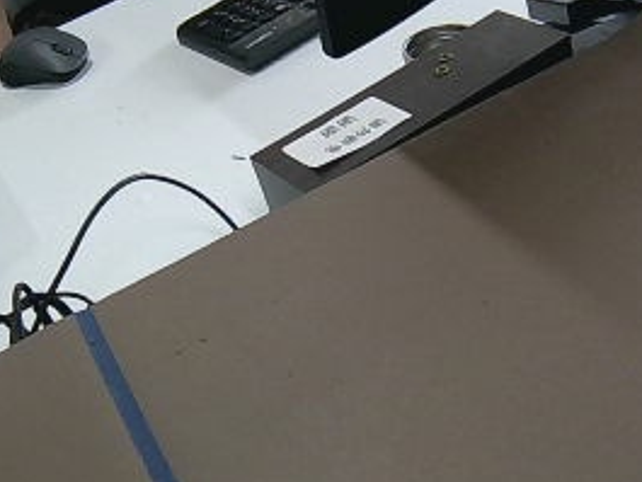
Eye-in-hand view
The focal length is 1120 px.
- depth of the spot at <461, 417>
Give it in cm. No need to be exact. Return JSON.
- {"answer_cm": 48}
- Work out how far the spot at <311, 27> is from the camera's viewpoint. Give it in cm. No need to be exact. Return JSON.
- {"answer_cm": 106}
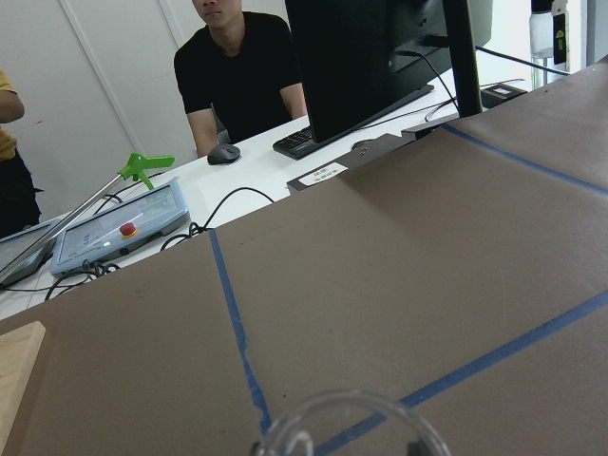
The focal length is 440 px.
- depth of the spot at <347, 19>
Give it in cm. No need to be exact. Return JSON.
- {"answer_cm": 66}
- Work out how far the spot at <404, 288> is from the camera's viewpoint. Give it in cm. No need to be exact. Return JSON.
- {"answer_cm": 43}
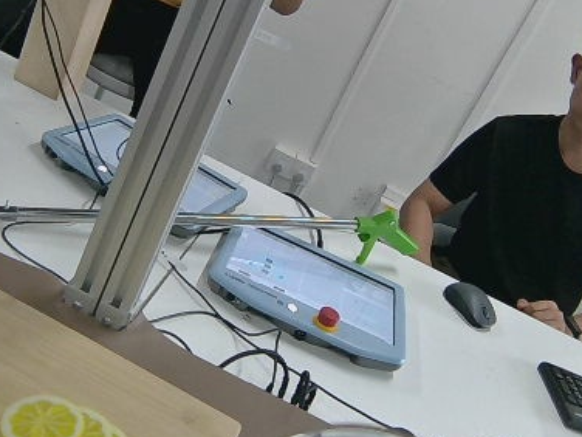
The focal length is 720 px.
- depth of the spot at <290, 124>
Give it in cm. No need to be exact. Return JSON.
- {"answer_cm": 261}
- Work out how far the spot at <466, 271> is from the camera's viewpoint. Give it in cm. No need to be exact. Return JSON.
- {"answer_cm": 166}
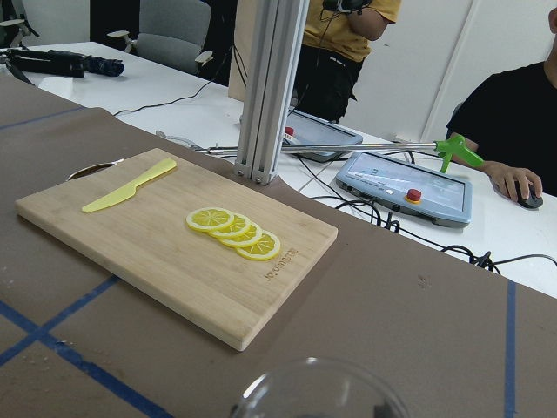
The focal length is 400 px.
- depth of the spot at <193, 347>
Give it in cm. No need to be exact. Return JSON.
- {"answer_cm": 37}
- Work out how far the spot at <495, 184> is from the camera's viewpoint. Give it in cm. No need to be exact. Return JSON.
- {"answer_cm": 110}
